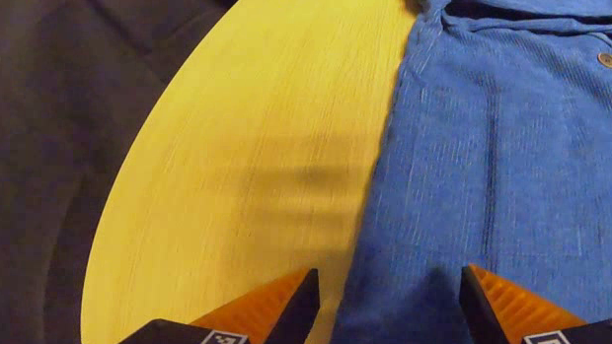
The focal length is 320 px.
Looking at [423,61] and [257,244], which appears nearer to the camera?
[257,244]

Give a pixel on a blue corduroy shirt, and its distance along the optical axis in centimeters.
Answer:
(547,168), 17.2 centimeters

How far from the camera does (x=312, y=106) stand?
0.934 feet

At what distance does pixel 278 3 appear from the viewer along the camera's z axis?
465 mm

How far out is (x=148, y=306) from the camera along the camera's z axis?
23.3cm

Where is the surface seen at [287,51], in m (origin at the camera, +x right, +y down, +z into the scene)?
(-0.029, -0.162, 0.356)

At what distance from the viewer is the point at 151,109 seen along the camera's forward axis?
751 mm

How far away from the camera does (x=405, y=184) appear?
202 millimetres

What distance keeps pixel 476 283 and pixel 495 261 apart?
2.02 inches

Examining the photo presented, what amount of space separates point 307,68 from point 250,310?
0.279 metres

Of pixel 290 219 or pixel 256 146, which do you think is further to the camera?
pixel 256 146

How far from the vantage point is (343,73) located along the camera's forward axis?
0.976 feet

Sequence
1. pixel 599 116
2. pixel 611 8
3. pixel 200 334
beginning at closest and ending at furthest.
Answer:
pixel 200 334 < pixel 599 116 < pixel 611 8

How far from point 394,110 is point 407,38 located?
121mm

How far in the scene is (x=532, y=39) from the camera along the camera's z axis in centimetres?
23.0

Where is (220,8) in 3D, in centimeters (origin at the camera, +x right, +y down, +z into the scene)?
(-25.2, -47.0, 70.4)

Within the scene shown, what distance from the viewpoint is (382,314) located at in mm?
162

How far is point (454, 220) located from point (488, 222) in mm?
22

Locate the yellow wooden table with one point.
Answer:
(231,148)
